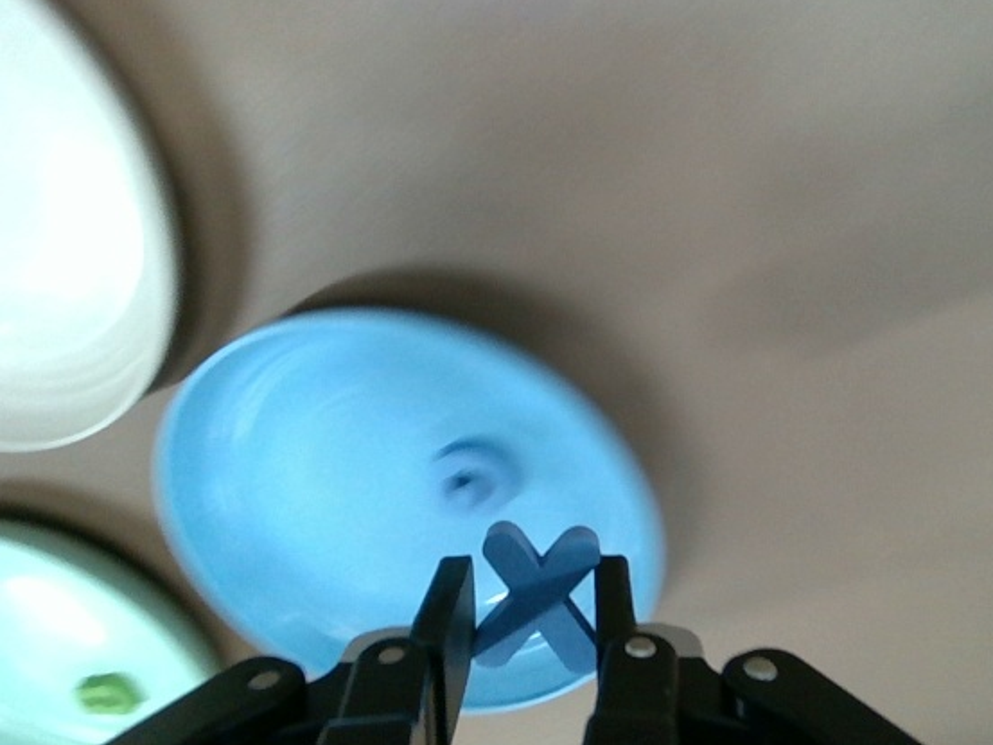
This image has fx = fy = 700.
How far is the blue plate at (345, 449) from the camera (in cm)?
28.4
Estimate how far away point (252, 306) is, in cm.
25.6
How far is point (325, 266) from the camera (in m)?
0.244
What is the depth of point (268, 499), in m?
0.286
